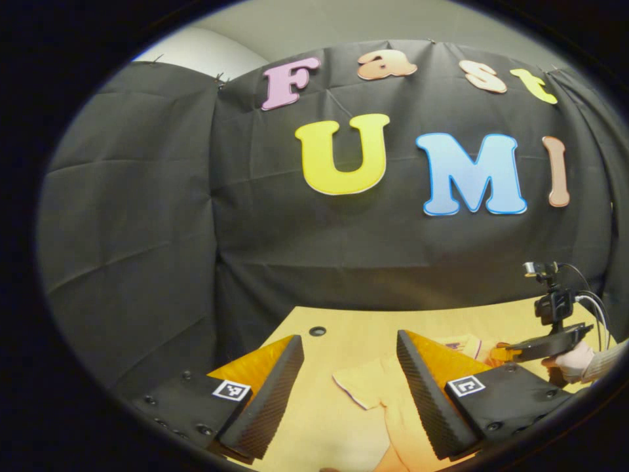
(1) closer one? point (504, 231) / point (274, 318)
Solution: point (504, 231)
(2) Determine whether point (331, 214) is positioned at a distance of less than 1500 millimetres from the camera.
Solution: yes
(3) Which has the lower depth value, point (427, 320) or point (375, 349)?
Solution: point (375, 349)
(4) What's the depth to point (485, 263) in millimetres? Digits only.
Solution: 536
